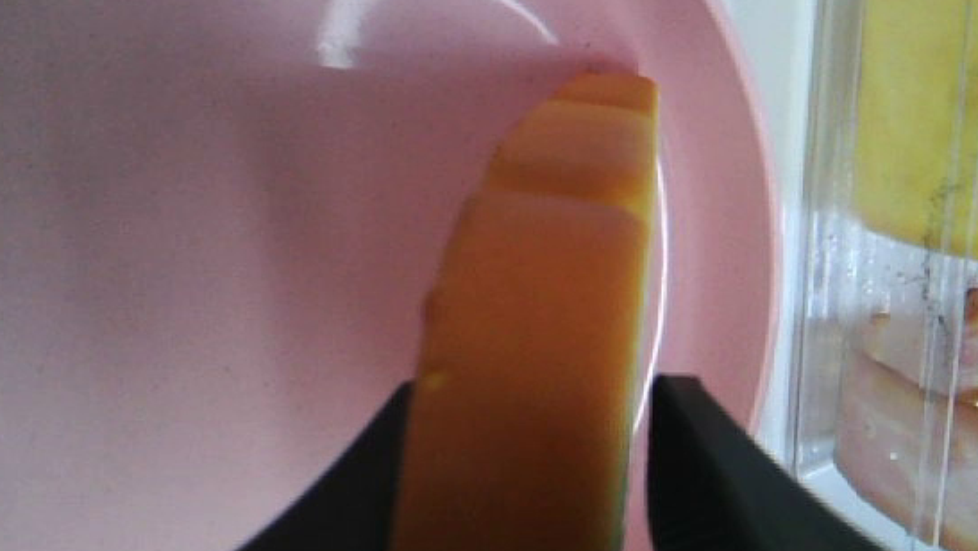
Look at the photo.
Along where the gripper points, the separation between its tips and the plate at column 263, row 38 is 5.1 cm.
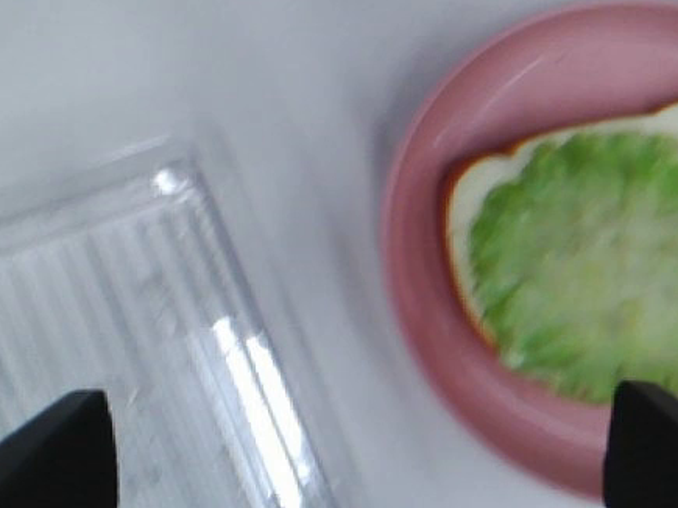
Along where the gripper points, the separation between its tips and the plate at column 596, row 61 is 23.1 cm.
